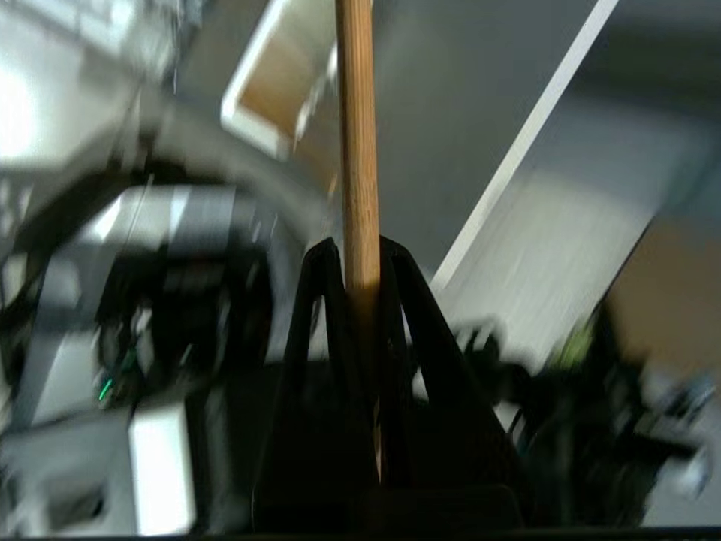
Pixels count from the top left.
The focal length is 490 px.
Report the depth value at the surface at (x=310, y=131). 451 mm.
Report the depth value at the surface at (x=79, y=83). 793 mm.
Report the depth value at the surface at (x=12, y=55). 725 mm.
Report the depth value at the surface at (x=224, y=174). 1007 mm.
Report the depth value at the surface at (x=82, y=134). 824 mm.
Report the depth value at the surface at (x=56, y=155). 814 mm.
